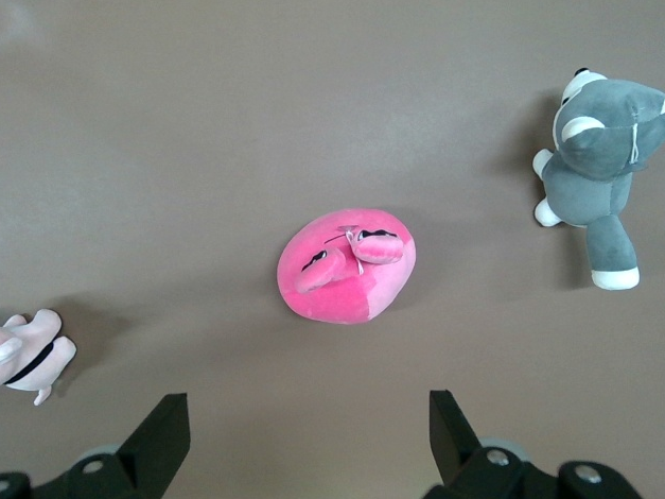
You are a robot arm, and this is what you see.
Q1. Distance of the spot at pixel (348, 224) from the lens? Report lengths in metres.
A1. About 0.498 metres

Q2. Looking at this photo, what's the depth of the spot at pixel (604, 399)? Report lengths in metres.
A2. About 0.638 metres

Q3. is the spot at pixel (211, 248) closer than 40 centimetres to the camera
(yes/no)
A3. No

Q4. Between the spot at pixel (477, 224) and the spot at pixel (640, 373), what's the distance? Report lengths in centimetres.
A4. About 35.1 centimetres

